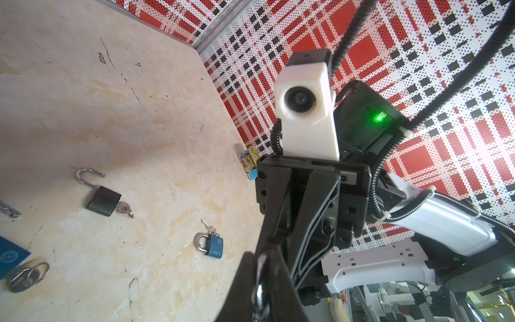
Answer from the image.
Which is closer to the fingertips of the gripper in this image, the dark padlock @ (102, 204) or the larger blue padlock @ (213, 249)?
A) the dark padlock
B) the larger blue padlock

A) the dark padlock

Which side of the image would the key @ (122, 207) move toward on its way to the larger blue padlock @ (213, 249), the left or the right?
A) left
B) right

B) right

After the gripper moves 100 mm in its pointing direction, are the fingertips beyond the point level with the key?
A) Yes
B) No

B) No

